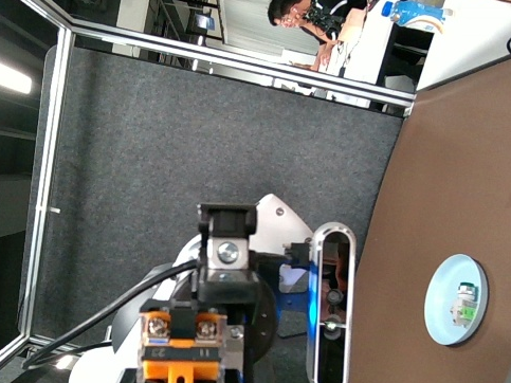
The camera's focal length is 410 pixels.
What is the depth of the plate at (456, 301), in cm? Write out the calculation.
True span ≈ 17.9 cm
Edges: (441, 344), (470, 258)
Span in the image = √((470 - 441)² + (344 - 258)²) = 91 px
Distance = focal length × true span / span in the image = 410 × 17.9 / 91 = 80.6 cm
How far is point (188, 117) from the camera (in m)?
1.48
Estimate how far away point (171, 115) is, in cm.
148.2
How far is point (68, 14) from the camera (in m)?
1.32
